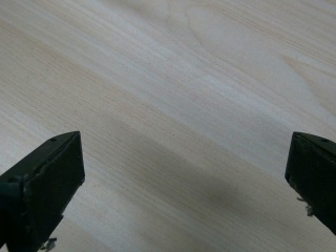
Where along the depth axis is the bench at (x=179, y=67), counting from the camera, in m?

It's 0.145 m away.

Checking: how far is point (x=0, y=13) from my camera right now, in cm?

Approximately 15.4 cm.

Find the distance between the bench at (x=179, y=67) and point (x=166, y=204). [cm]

That's roughly 8.3 cm.

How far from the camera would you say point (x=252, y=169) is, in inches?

About 5.3 in from the camera.

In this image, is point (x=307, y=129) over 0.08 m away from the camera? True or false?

True.

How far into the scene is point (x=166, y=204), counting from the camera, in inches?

It's about 5.1 in away.

